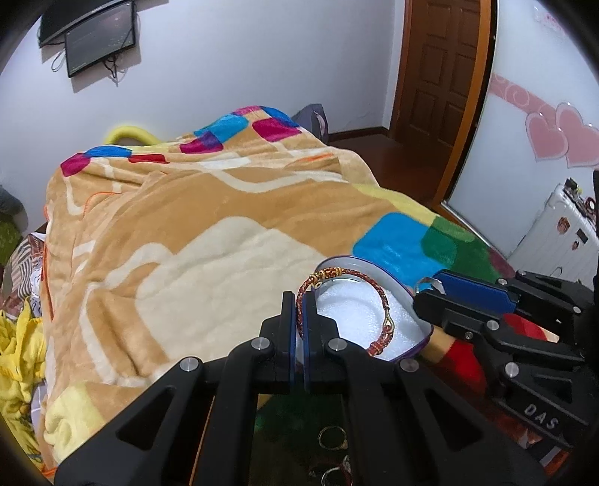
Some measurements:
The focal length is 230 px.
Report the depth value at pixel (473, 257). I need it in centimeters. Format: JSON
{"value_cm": 21.9}

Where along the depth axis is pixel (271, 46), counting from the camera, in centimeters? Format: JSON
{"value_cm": 98.2}

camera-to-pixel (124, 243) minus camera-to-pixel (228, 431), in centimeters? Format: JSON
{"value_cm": 17.4}

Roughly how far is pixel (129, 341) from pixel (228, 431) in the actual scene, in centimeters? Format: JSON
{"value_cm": 17.8}

